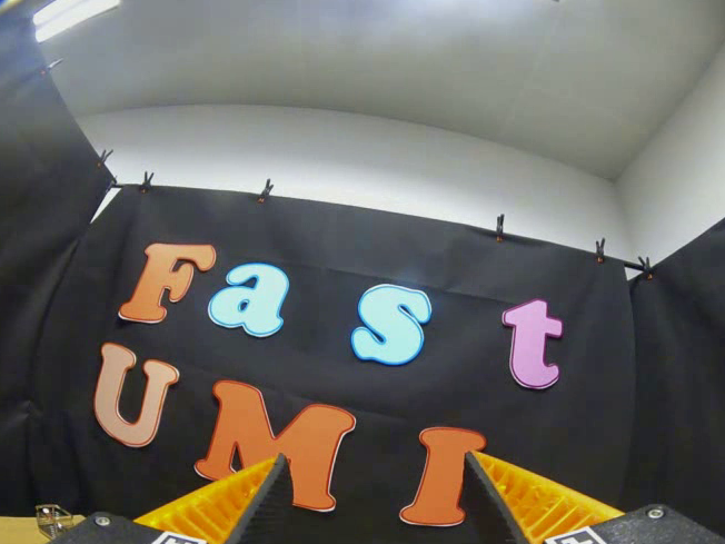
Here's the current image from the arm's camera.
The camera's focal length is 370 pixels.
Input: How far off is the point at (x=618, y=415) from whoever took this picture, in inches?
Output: 28.4
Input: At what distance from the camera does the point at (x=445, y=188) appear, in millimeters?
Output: 2110
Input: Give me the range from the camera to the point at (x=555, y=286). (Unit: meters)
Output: 1.010
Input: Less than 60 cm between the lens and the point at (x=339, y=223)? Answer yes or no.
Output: no
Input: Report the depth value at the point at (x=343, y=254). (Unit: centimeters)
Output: 104.9
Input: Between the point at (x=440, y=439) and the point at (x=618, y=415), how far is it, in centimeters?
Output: 53.5
